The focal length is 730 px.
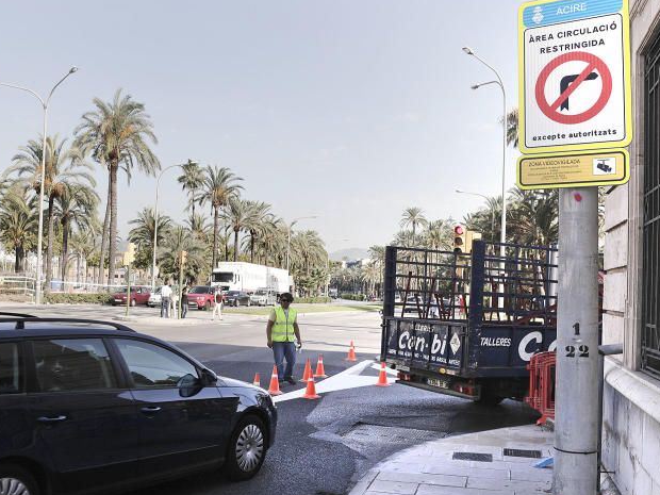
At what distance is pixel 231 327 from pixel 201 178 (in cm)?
3356

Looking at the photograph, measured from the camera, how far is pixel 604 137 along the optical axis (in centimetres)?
370

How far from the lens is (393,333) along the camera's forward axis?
11.2m

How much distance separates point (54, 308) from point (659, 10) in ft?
120

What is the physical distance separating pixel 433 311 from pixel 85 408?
7973mm

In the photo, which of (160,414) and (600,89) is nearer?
(600,89)

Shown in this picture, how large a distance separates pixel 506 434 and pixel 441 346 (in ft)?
5.21

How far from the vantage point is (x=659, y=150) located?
5.56 meters

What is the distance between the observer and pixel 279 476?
6831mm

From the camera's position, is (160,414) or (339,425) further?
(339,425)

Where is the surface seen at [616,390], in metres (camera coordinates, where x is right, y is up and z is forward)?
(2.24, -1.12, 5.80)

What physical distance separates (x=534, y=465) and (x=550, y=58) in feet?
15.7

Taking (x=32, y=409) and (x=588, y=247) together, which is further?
(x=32, y=409)

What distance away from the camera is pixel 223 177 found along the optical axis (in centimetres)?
6149

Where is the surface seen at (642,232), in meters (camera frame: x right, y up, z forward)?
(2.44, 0.11, 5.83)

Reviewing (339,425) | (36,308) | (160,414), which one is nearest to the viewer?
(160,414)

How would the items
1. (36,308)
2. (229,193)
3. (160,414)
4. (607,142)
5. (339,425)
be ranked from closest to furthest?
(607,142) < (160,414) < (339,425) < (36,308) < (229,193)

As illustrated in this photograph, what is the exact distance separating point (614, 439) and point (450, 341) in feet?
13.3

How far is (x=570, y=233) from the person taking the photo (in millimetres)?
3873

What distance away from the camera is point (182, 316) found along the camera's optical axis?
118ft

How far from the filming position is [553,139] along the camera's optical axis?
12.5 feet

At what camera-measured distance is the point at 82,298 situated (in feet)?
150

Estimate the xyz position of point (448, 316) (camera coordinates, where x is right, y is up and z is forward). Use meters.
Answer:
(1.93, -1.14, 11.99)
